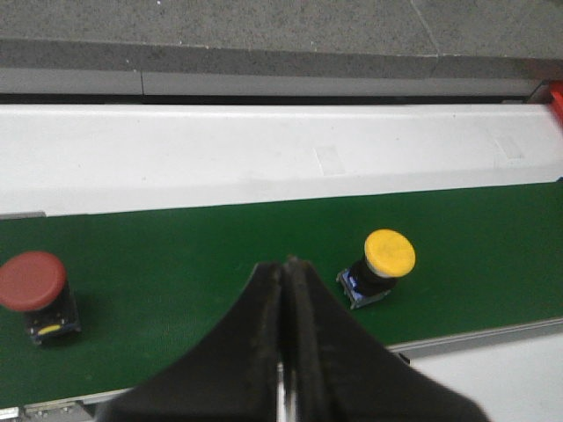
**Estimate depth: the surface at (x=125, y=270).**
34.9 centimeters

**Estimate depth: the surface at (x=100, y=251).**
35.4 centimeters

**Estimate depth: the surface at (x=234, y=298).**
35.1 centimeters

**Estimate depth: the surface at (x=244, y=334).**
8.0 centimeters

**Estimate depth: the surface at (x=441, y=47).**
56.5 centimeters

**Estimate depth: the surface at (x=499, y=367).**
42.8 centimeters

